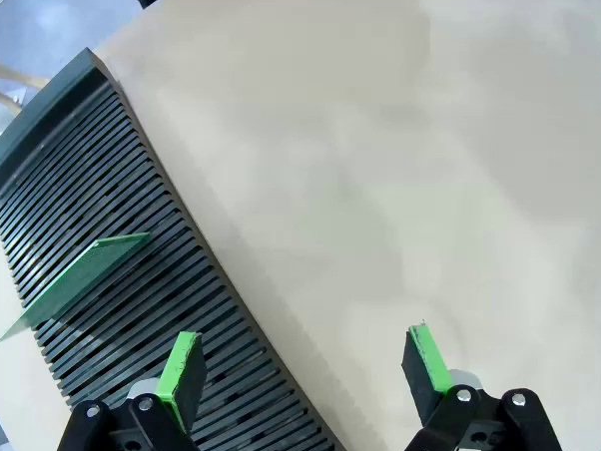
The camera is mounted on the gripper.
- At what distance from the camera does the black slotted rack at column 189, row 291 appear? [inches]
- Approximately 9.2 inches.
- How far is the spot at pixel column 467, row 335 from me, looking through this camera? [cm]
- Maybe 22.7 centimetres.
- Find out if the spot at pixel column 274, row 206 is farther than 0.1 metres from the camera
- Yes.
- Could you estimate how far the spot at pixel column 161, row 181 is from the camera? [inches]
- Roughly 9.8 inches from the viewpoint.
